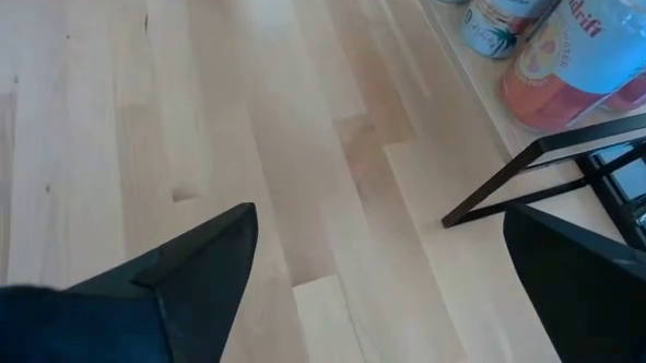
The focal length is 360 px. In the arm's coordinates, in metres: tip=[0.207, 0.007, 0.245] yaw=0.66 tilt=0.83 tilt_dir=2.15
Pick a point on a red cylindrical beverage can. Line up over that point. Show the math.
Red cylindrical beverage can: pixel (623, 19)
Going straight down, the gripper lands at: (336, 309)
Error right in the picture ≈ 0.137 m
Error up in the picture ≈ 0.125 m
Picture right, in the arm's axes = (cos(yaw), sin(yaw)) = (cos(0.66), sin(0.66)) = (0.790, 0.613)
Picture up, in the arm's axes = (-sin(yaw), cos(yaw)) = (-0.613, 0.790)
Move = error right × picture right + error up × picture up = 0.137 × (0.790, 0.613) + 0.125 × (-0.613, 0.790) = (0.032, 0.183) m
Goal = tip + move = (0.207, 0.007) + (0.032, 0.183) = (0.239, 0.190) m
Length of the move = √(0.032² + 0.183²) = 0.186 m
Lined up already (within 0.02 m)? 0.186 ≥ 0.02, so no
